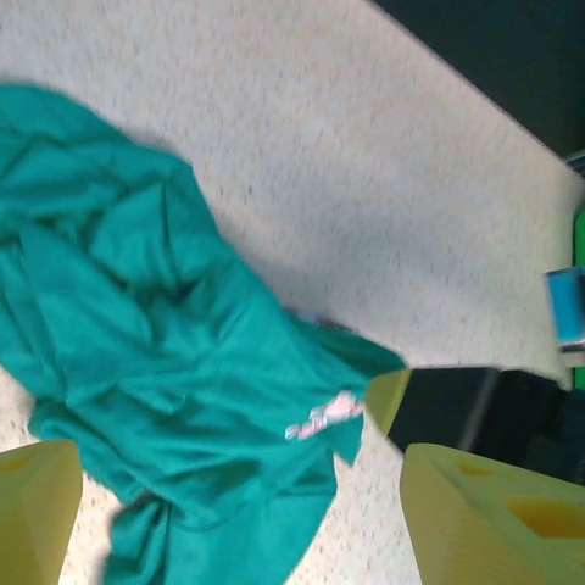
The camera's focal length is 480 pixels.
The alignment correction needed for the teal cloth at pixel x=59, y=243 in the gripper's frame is 107 mm to the left and 28 mm down.
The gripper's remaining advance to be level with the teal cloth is 191 mm.
